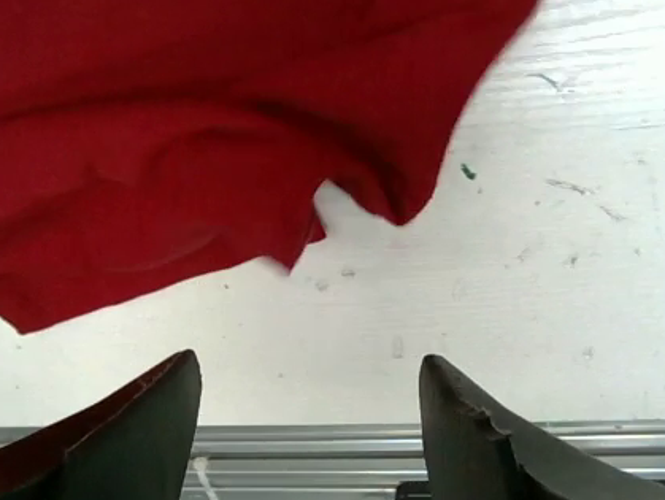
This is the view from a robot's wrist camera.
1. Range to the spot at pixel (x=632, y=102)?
about 9.1 inches
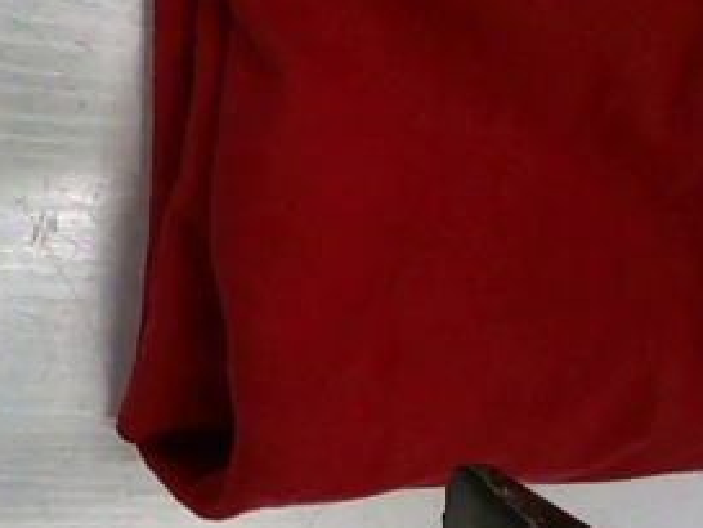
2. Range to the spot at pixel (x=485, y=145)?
about 8.2 inches
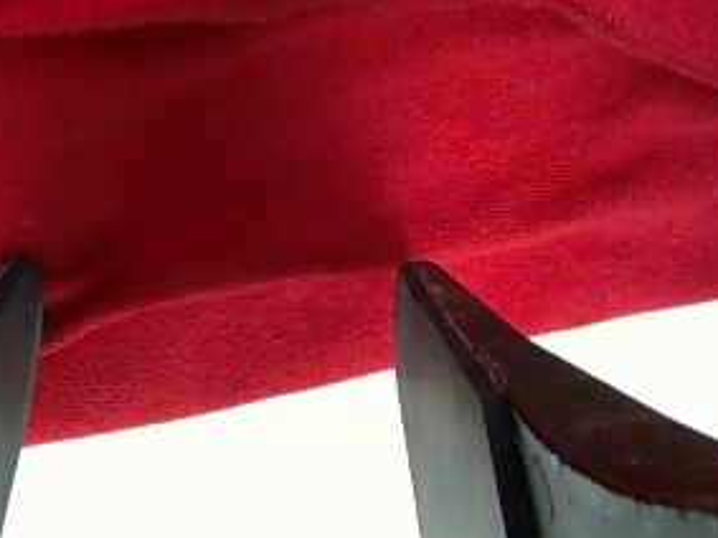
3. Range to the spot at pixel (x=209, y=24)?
about 4.9 inches
